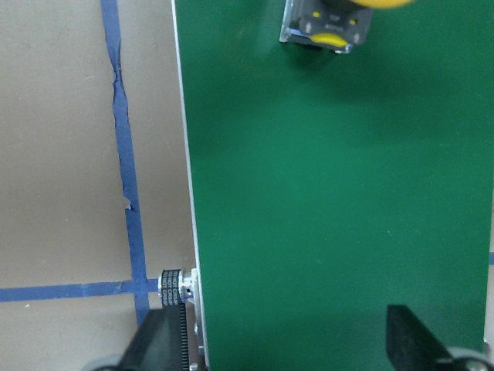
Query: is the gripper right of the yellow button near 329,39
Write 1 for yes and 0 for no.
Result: 0
